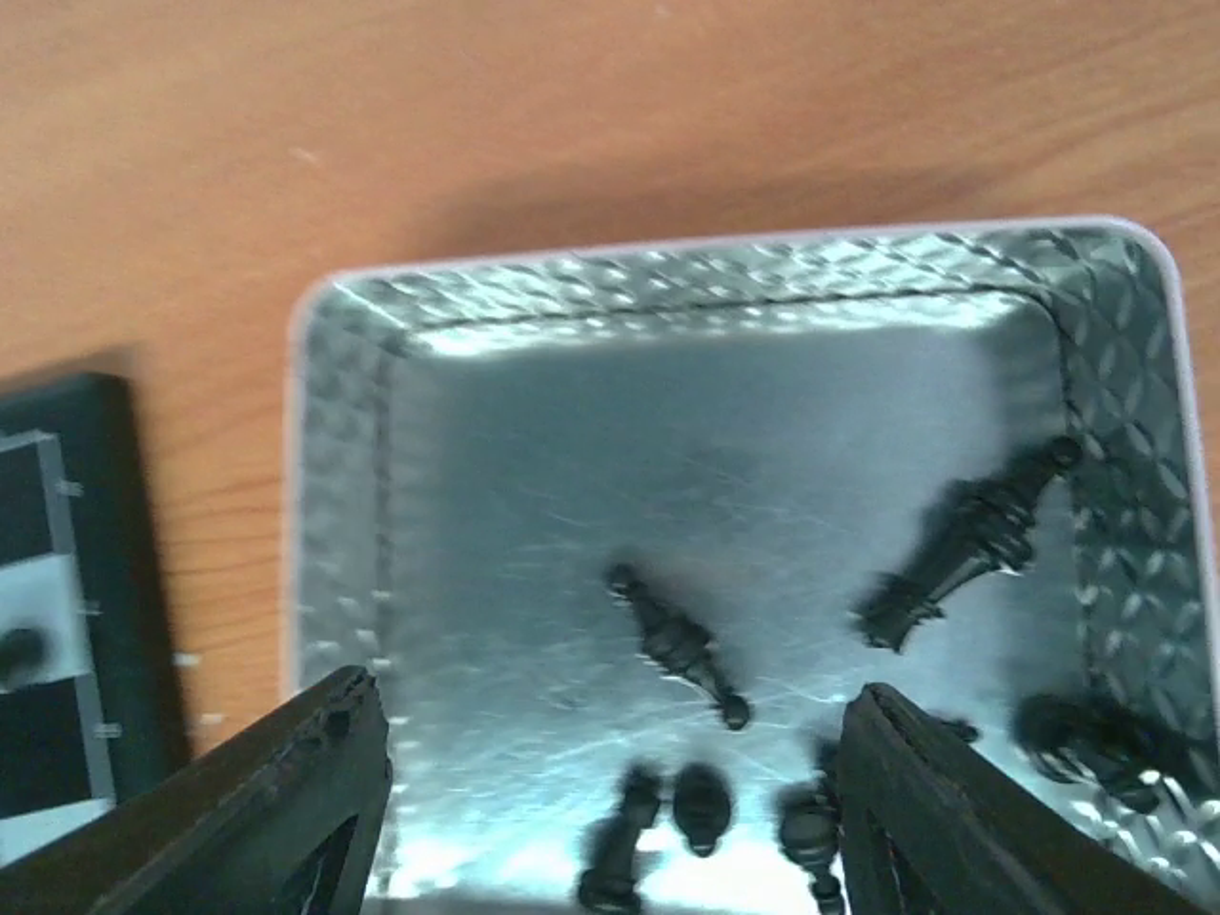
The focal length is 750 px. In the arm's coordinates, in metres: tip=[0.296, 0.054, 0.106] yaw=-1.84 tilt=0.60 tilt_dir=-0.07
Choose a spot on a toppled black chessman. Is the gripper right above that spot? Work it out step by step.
Toppled black chessman: pixel (675, 643)
Going straight down, the gripper lands at: (670, 624)
Offset right in the image ~ 0.001 m
Offset up in the image ~ -0.004 m
Image right, in the arm's axes = (cos(yaw), sin(yaw)) = (cos(-1.84), sin(-1.84)) = (-0.266, -0.964)
Image up, in the arm's axes = (-sin(yaw), cos(yaw)) = (0.964, -0.266)
Move = offset right * image right + offset up * image up = 0.001 * (-0.266, -0.964) + (-0.004) * (0.964, -0.266) = (-0.004, 0.000) m
Goal = tip + move = (0.296, 0.054) + (-0.004, 0.000) = (0.292, 0.054) m
Distance to move = sqrt((-0.004)**2 + 0.000**2) = 0.004 m
Lined up (within 0.02 m)? 0.004 < 0.02, so yes
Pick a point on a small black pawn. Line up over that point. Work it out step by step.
Small black pawn: pixel (700, 792)
Going straight down, the gripper lands at: (670, 624)
Offset right in the image ~ 0.007 m
Offset up in the image ~ -0.040 m
Image right, in the arm's axes = (cos(yaw), sin(yaw)) = (cos(-1.84), sin(-1.84)) = (-0.266, -0.964)
Image up, in the arm's axes = (-sin(yaw), cos(yaw)) = (0.964, -0.266)
Move = offset right * image right + offset up * image up = 0.007 * (-0.266, -0.964) + (-0.040) * (0.964, -0.266) = (-0.040, 0.004) m
Goal = tip + move = (0.296, 0.054) + (-0.040, 0.004) = (0.256, 0.058) m
Distance to move = sqrt((-0.040)**2 + 0.004**2) = 0.040 m
Lined up before moving (within 0.02 m)? 0.040 >= 0.02, so no
